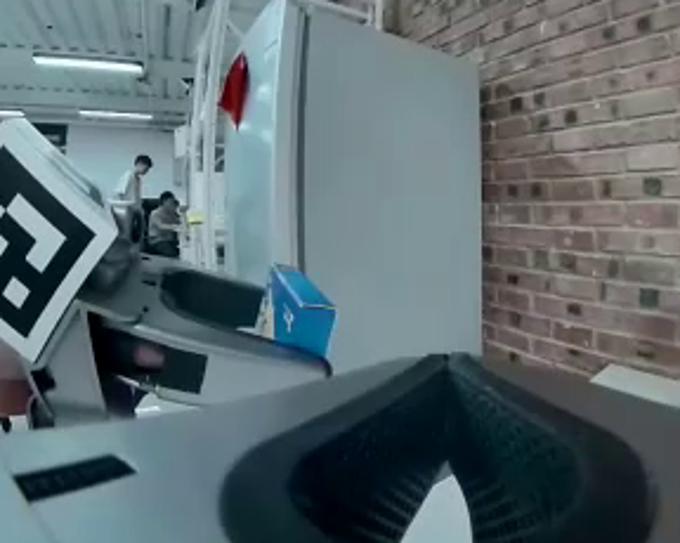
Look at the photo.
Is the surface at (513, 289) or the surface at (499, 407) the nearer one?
The surface at (499, 407).

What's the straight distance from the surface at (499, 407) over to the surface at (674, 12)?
Roughly 0.840 meters.

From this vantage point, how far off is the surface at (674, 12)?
Roughly 0.372 meters.

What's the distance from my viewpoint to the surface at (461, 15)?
Roughly 0.903 meters.

